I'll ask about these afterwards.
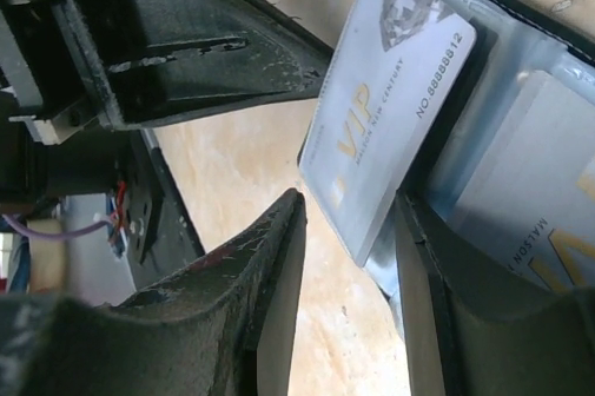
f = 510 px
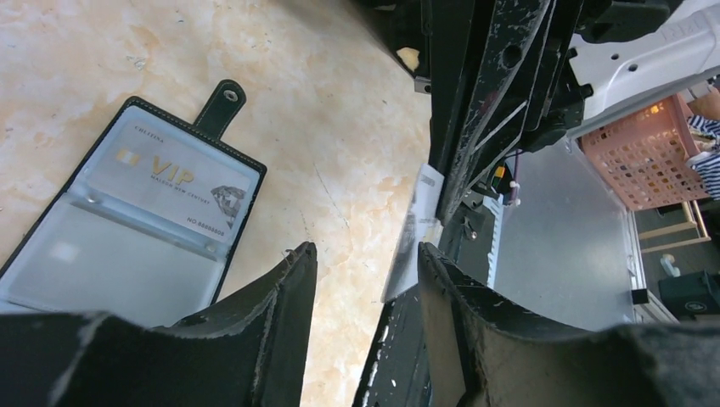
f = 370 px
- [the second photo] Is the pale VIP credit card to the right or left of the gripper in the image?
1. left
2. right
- 1. left
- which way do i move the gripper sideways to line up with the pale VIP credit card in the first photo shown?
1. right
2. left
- 1. right
